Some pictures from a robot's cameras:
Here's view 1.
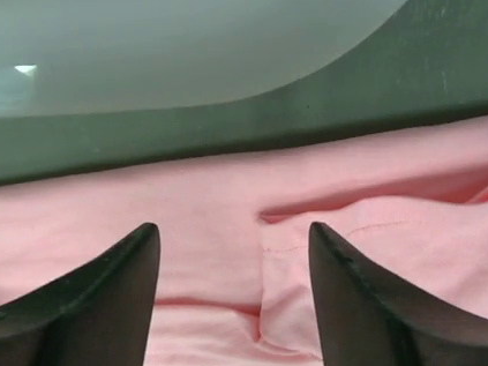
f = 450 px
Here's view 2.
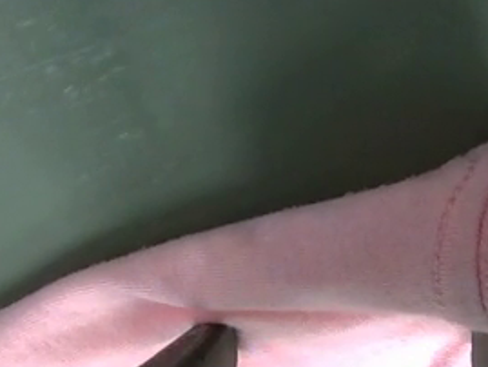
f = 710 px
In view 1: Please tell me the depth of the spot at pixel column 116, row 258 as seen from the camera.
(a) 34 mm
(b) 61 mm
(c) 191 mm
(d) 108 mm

(d) 108 mm

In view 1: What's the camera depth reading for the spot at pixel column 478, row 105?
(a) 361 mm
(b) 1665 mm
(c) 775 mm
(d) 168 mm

(d) 168 mm

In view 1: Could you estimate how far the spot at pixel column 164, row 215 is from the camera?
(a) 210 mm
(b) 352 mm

(a) 210 mm

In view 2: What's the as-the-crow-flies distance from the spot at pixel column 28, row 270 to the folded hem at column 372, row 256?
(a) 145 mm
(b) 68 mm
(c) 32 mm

(b) 68 mm

